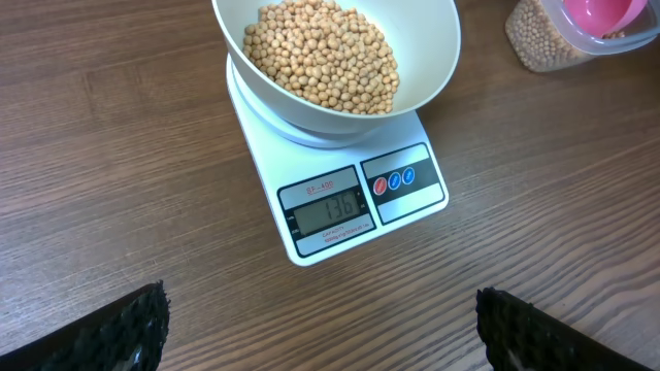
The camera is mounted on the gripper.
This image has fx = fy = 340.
Operator: Specify the displacement of the fingertips to the pink scoop @ [601, 15], resolved along the gripper's left-right, up-down and forward-back axes. Use millimetres.
Robot: right by 285 mm, up by 80 mm, forward by 323 mm
Operator: How far should I advance the hand so its fingertips are level with the white scale @ [354, 184], in millimetres?
Robot: 173 mm
Operator: In the gripper's camera frame: up or down to point at the white bowl @ [418, 25]?
Robot: up
Operator: Which way, and how far, should the hand shift sideways to be centered on the white scale @ [354, 184], in millimetres?
Robot: right by 19 mm
Operator: How far must I translate sideways so my jaws align with the display @ [317, 215], in millimetres?
Robot: left by 10 mm
Operator: What distance separates the display @ [317, 215] from the camera, in millimetres?
Robot: 258 mm
